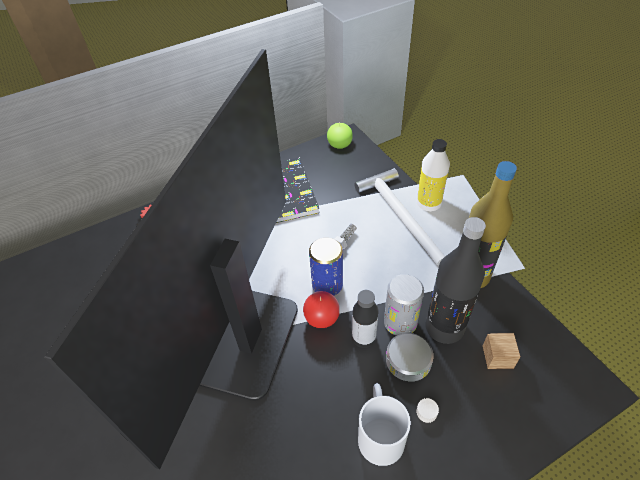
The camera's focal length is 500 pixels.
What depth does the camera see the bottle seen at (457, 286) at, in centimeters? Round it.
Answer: 81
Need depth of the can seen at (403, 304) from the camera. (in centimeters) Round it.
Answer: 88
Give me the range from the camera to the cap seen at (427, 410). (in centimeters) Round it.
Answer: 85
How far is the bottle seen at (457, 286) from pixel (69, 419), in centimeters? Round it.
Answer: 72
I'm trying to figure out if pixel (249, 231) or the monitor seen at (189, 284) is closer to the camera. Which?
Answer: monitor seen at (189, 284)
